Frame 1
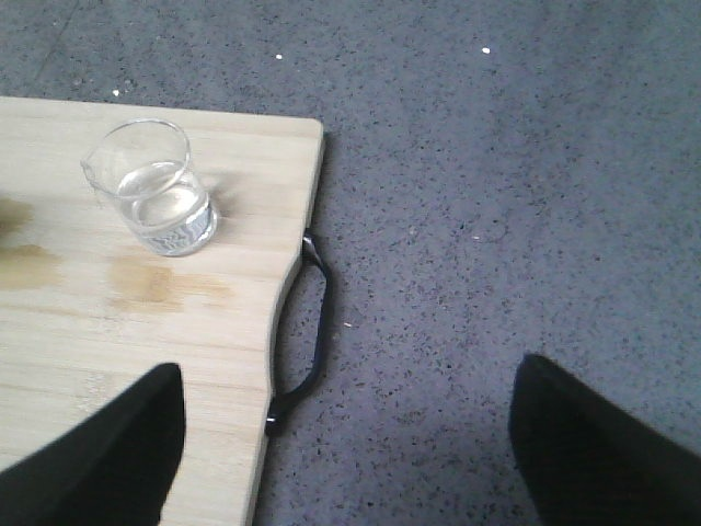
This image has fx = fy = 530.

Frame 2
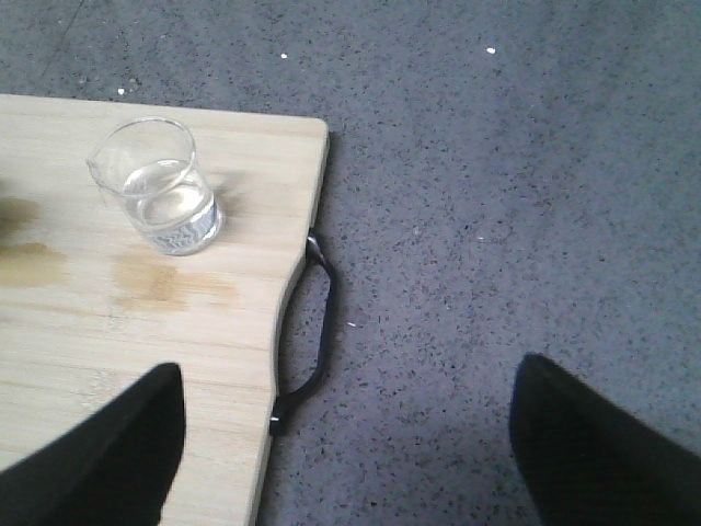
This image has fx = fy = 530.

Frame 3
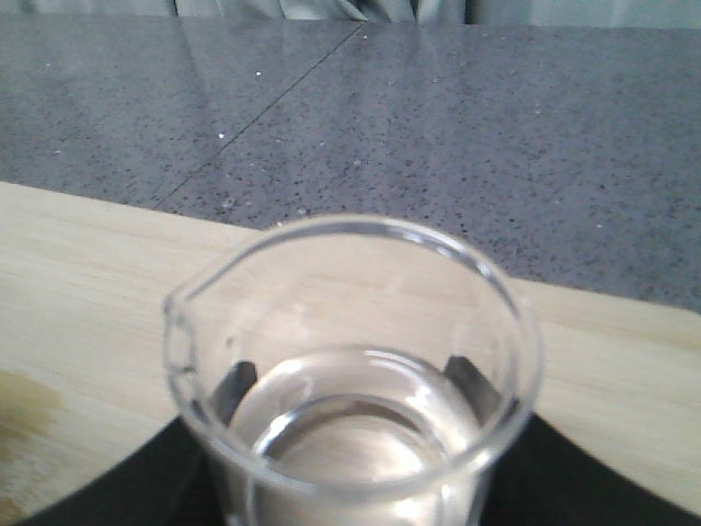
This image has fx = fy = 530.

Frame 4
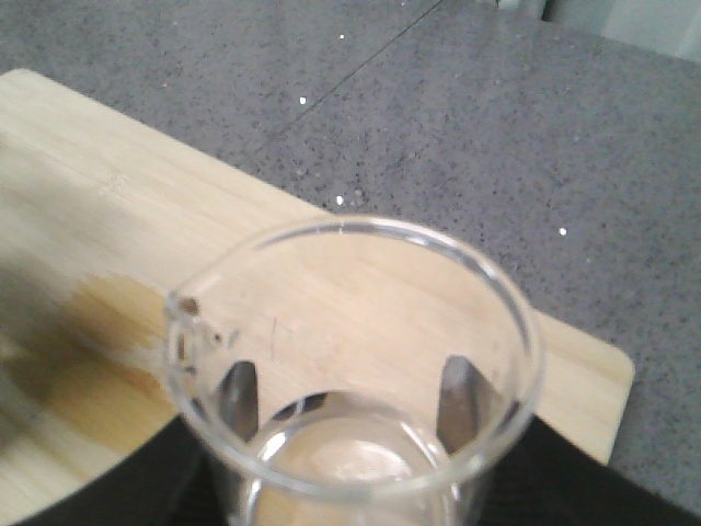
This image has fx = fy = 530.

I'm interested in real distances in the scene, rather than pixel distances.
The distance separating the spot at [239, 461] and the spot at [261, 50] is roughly 375 millimeters.
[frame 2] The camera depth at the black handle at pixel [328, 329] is 281 millimeters.
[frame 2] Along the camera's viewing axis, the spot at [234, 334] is 273 millimeters out.
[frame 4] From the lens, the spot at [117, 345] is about 203 millimeters away.
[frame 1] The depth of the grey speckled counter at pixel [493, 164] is 347 millimeters.
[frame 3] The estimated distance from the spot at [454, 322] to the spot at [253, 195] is 135 millimeters.
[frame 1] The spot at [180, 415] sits 106 millimeters from the camera.
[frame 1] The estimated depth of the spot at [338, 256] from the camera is 316 millimeters.
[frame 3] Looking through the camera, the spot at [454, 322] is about 156 millimeters away.
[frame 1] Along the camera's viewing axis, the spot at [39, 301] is 287 millimeters out.
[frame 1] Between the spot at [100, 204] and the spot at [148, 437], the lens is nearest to the spot at [148, 437].
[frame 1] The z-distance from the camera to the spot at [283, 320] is 297 millimeters.
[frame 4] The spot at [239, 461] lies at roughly 77 millimeters from the camera.
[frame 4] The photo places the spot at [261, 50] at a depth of 402 millimeters.
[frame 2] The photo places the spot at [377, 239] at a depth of 321 millimeters.
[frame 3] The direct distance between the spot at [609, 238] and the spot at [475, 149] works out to 89 millimeters.
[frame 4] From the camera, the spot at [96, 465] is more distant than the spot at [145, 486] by 102 millimeters.
